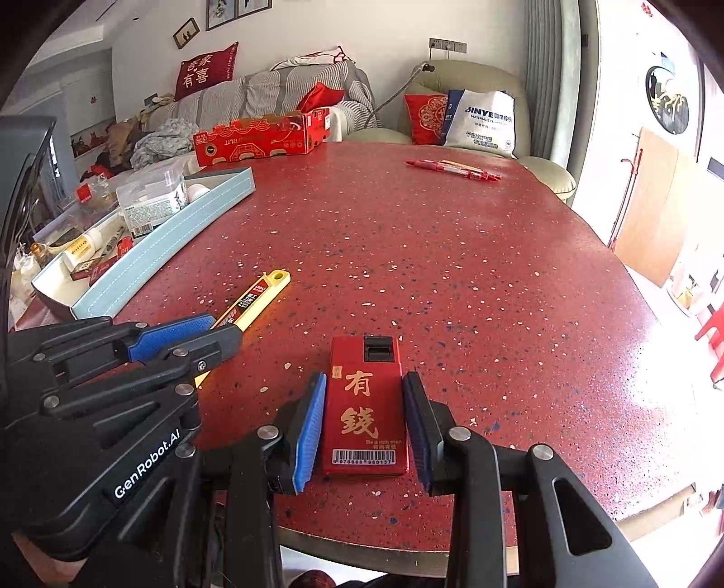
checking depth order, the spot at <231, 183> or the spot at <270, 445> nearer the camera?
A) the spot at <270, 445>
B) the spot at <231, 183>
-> A) the spot at <270, 445>
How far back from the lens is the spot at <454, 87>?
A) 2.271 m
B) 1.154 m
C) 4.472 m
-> B) 1.154 m
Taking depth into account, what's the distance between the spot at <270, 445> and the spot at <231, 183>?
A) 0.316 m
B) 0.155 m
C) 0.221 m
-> A) 0.316 m
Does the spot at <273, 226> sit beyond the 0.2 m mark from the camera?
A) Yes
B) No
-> A) Yes
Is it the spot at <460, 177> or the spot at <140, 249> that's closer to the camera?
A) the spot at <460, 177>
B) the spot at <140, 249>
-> B) the spot at <140, 249>
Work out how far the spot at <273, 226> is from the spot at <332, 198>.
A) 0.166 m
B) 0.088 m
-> B) 0.088 m
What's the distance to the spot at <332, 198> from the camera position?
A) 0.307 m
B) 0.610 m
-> A) 0.307 m
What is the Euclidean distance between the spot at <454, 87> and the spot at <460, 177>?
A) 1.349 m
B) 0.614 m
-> A) 1.349 m
